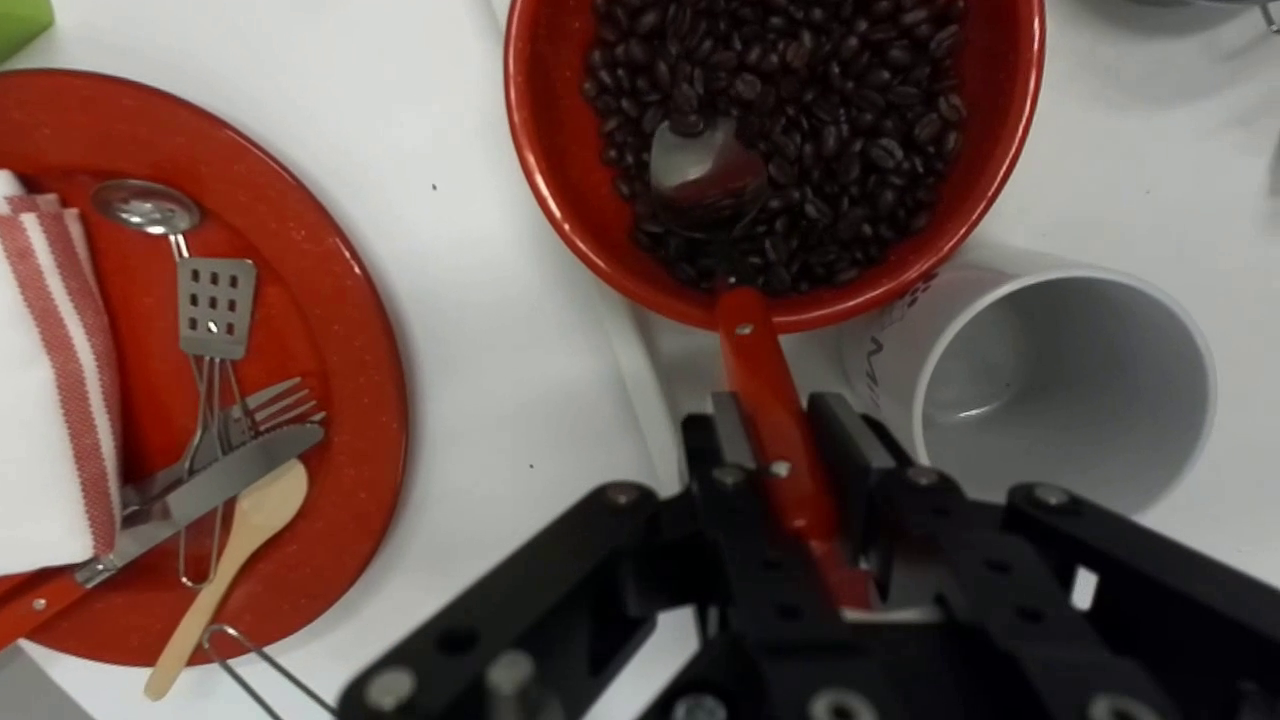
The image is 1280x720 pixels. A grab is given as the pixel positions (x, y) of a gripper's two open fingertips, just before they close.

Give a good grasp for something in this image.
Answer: [[110, 151], [152, 229]]

